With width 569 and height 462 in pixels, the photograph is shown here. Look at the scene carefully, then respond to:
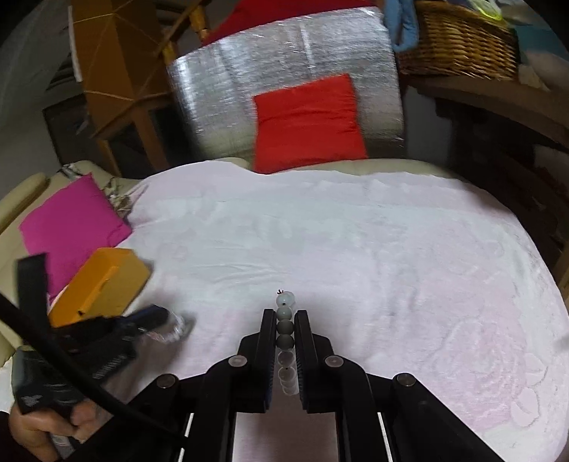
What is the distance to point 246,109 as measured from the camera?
0.960m

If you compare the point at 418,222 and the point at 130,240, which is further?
the point at 130,240

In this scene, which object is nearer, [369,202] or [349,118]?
[369,202]

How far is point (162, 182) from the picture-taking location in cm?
74.2

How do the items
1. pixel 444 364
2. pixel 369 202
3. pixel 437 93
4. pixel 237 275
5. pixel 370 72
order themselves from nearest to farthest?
pixel 444 364, pixel 237 275, pixel 369 202, pixel 437 93, pixel 370 72

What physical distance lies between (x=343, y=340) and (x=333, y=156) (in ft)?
2.161

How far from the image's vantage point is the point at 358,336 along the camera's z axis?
0.210 meters

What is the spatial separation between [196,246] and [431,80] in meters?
0.772

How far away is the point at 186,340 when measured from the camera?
0.248 m

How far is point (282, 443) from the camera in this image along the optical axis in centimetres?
13.5

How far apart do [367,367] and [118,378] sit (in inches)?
12.32

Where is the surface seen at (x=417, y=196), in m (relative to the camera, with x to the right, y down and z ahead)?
(0.250, -0.071, 0.389)

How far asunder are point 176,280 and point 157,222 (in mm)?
387

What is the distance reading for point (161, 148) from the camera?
94.8 cm

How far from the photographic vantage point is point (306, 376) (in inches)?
2.70

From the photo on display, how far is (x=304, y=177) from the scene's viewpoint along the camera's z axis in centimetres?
58.7

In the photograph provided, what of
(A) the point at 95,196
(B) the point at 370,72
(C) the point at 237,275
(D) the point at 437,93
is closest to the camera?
(C) the point at 237,275

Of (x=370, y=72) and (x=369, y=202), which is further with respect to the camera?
(x=370, y=72)

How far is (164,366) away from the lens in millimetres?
219

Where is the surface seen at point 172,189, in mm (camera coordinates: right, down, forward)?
(-367, -144, 700)

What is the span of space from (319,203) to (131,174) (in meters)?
1.074

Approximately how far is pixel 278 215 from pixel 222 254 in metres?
0.132

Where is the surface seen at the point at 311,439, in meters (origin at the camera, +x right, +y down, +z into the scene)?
(0.023, 0.169, 0.134)
